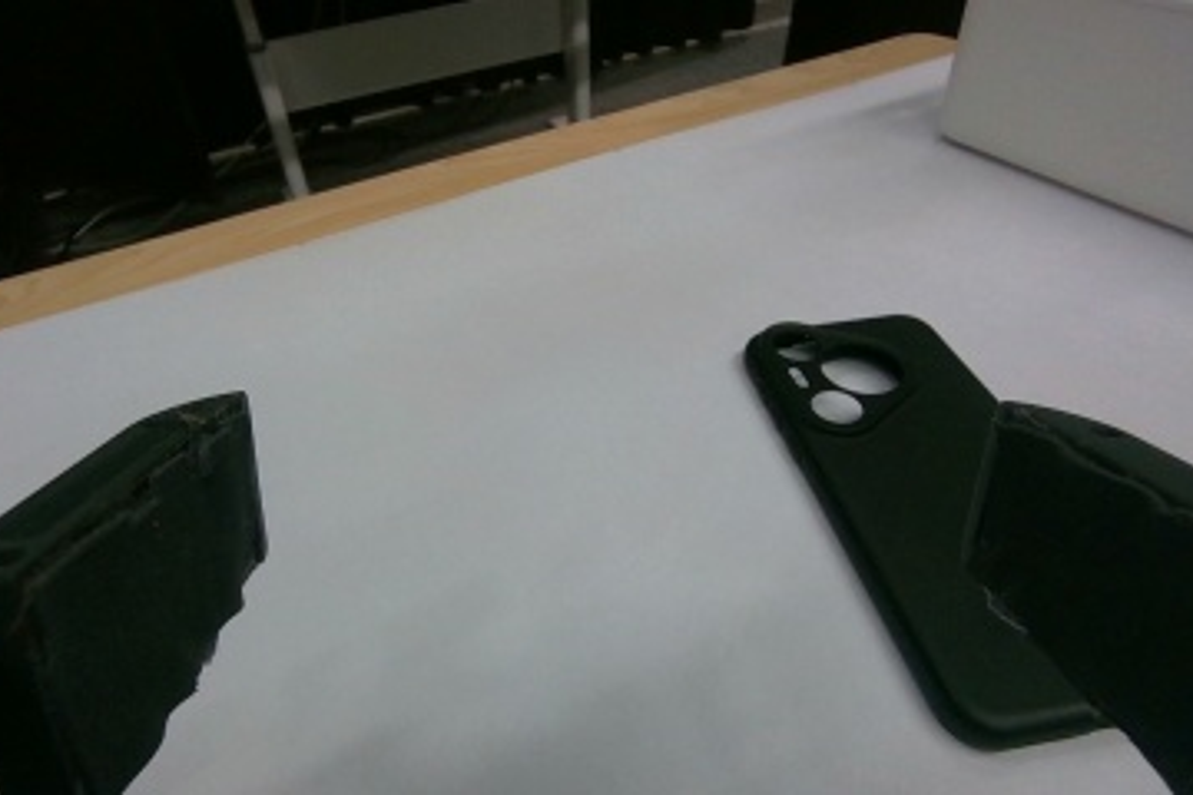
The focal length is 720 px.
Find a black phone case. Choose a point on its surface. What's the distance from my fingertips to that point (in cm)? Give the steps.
Where the fingertips would meet: pixel (612, 440), depth ≈ 11.2 cm
Black phone case: pixel (889, 462), depth ≈ 23.2 cm
Ahead = object depth - fingertip depth = 23.2 - 11.2 = 12.0 cm
Right of the fingertips ≈ 10.1 cm
Down from the fingertips ≈ 1.4 cm
Distance = √(ahead² + right² + down²) = √(12.0² + 10.1² + 1.4²) = 15.7 cm
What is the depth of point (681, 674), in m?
0.193
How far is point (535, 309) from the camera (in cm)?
32.0
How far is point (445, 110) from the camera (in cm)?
214.6
